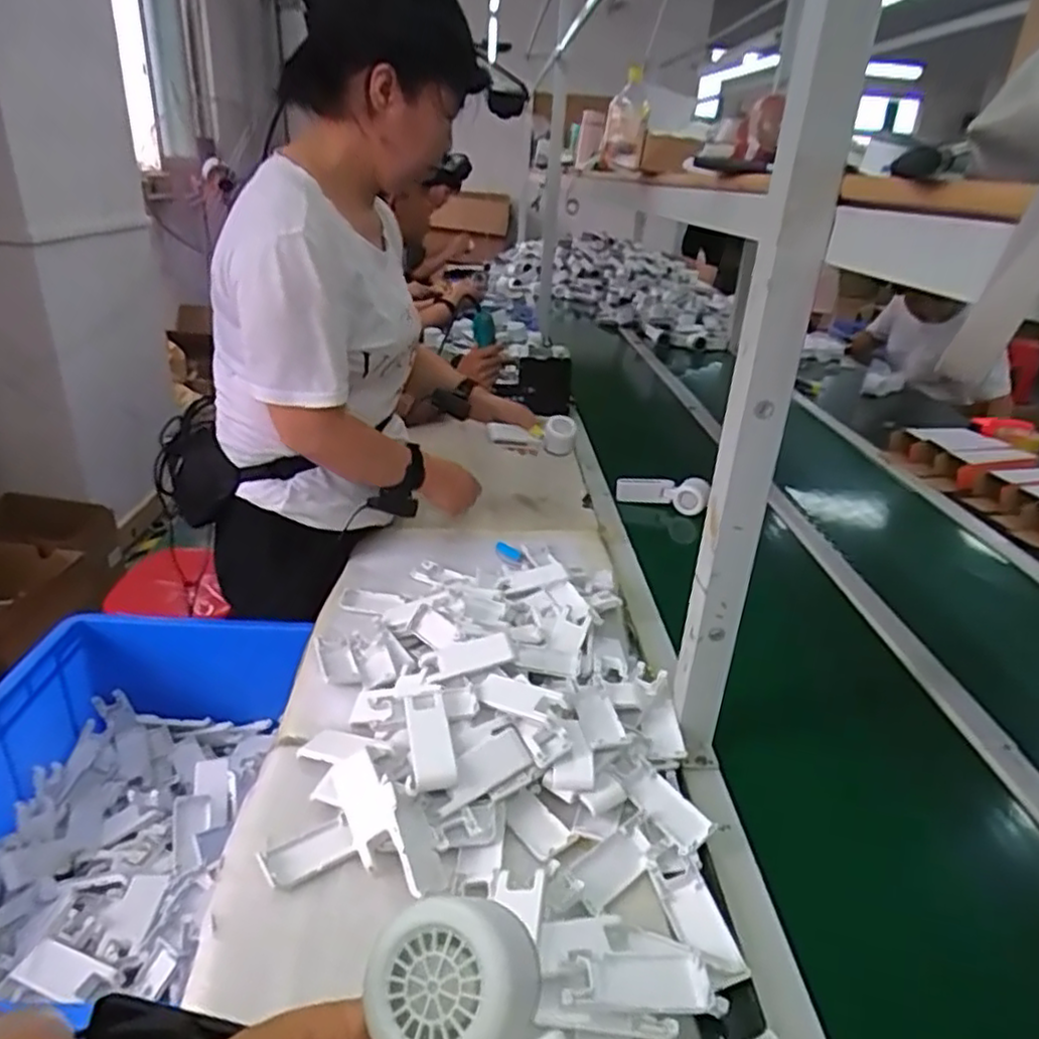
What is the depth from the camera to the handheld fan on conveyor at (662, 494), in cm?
127.4
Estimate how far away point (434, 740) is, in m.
0.642
